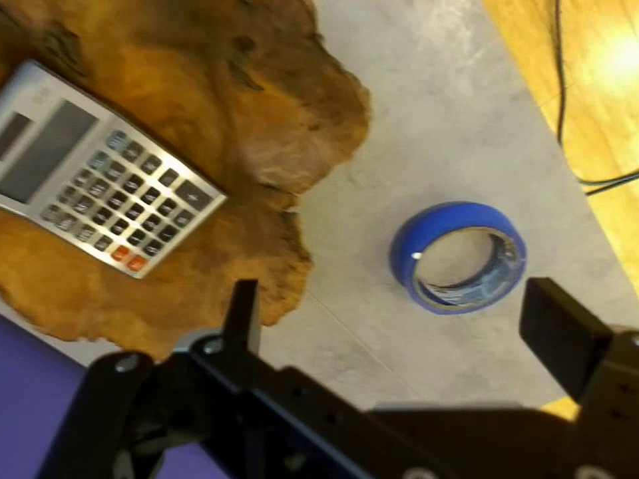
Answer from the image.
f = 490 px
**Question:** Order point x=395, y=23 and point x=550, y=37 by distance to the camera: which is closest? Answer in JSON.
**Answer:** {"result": "point x=395, y=23"}

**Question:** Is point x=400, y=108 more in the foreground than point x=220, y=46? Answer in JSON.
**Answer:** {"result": false}

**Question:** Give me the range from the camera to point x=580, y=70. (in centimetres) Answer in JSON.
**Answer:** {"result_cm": 117.3}

